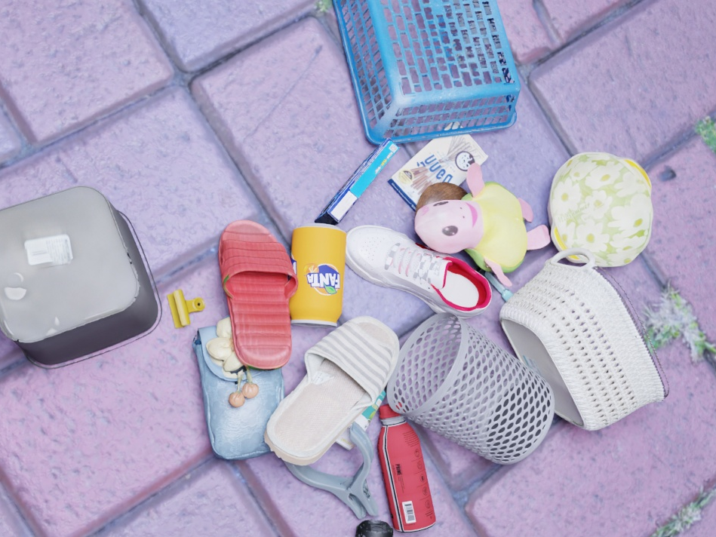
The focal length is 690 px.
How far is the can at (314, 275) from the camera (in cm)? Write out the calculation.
Edges: (319, 223), (314, 325)
Actual size across the line of sight ≈ 14.6 cm
Size in pixels = √((319 - 314)² + (325 - 223)²) = 102 px
Depth = focal length · actual size / size in pixels = 690 · 14.6 / 102 = 98.8 cm
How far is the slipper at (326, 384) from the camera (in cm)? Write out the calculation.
Edges: (390, 328), (270, 450)
Actual size across the line of sight ≈ 23.1 cm
Size in pixels = √((390 - 270)² + (450 - 328)²) = 171 px
Depth = focal length · actual size / size in pixels = 690 · 23.1 / 171 = 93.2 cm
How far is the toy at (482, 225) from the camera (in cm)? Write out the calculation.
Edges: (428, 187), (522, 261)
Actual size across the line of sight ≈ 17.7 cm
Size in pixels = √((522 - 428)² + (261 - 187)²) = 120 px
Depth = focal length · actual size / size in pixels = 690 · 17.7 / 120 = 101.8 cm
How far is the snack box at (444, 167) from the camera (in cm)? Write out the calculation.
Edges: (404, 200), (472, 138)
Actual size across the line of sight ≈ 14.5 cm
Size in pixels = √((472 - 404)² + (200 - 138)²) = 92 px
Depth = focal length · actual size / size in pixels = 690 · 14.5 / 92 = 108.8 cm
